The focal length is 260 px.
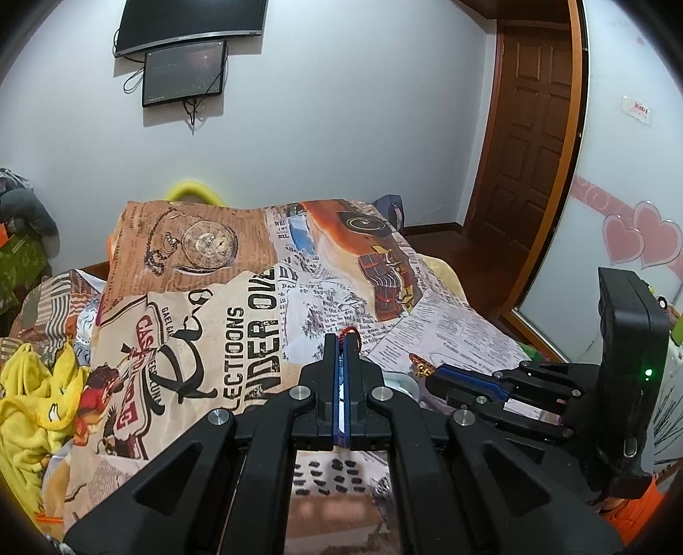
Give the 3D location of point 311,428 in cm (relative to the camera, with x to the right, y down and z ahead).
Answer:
(-0.9, 4.6, 6.8)

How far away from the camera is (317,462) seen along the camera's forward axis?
19.7 cm

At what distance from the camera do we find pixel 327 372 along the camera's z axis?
0.297 feet

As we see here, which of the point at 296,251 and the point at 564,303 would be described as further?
the point at 564,303

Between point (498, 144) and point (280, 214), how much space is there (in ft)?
5.88

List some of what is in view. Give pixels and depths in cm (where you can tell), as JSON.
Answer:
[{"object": "newspaper-print bedspread", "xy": [239, 325], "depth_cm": 32.1}, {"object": "red thread bracelet", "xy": [350, 333]}, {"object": "wooden door", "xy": [529, 162], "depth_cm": 137.0}]

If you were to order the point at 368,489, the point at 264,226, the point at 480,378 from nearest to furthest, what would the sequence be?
1. the point at 480,378
2. the point at 368,489
3. the point at 264,226

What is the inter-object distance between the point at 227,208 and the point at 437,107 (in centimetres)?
155.1

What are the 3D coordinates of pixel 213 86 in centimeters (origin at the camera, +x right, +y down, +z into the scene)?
(-57.6, -84.4, 83.8)

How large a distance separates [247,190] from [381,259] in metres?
1.00

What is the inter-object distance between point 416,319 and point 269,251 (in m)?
0.34

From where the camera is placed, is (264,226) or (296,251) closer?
(296,251)

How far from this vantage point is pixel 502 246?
1.76 metres

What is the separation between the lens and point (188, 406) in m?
0.21

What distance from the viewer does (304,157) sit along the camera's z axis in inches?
51.71

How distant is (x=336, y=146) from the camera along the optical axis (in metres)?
1.35

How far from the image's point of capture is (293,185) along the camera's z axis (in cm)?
137.6

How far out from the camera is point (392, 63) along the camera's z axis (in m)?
1.16
